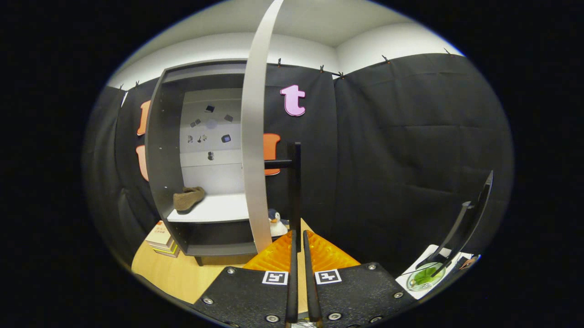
Estimate the camera's range to the spot at (318,113). No need to be exact. Use a full sentence.
The depth of the spot at (318,113) is 100 cm.

Range to the spot at (336,267)? No need to be exact. Use a full sentence.
The distance between the camera and the spot at (336,267) comes out to 8 cm.

Am I right that the spot at (342,97) is closer to the camera than the small penguin toy near (275,223), or not? True or false?
false

The spot at (207,239) or the spot at (338,111), which one's closer? Use a full sentence.
Of the spot at (207,239) and the spot at (338,111), the one nearer the lens is the spot at (207,239).

Please report the distance between the lens and the spot at (405,186). No need to be exact. Use a full sentence.
Looking through the camera, the spot at (405,186) is about 66 cm away.

How far does the spot at (395,130) lie from the point of view of this shot? No need to be exact. Use a full sentence.
From where the picture was taken, the spot at (395,130) is about 69 cm away.

